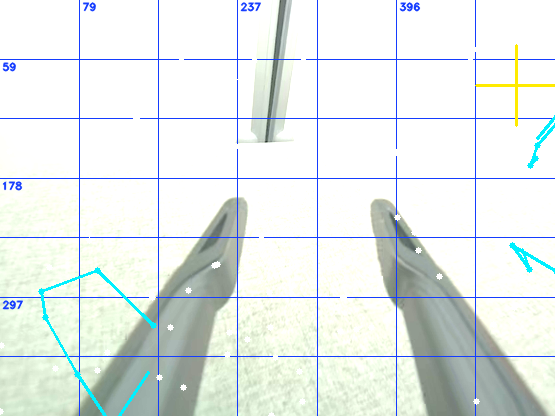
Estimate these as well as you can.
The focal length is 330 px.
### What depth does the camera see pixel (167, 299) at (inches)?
about 2.8 inches

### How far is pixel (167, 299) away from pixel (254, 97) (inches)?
about 20.6 inches

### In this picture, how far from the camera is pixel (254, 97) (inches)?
about 21.7 inches

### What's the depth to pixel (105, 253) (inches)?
about 6.3 inches

